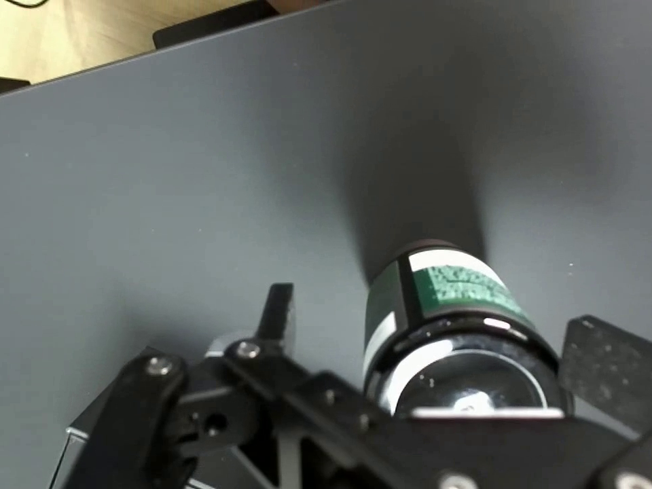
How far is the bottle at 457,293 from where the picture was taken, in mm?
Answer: 175
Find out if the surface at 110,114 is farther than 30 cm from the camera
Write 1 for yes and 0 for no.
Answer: 0
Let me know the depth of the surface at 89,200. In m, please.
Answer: 0.266
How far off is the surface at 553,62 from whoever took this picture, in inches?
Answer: 8.8
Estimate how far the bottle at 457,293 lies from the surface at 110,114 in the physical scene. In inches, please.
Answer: 7.5
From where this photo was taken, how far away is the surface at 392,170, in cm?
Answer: 24.5
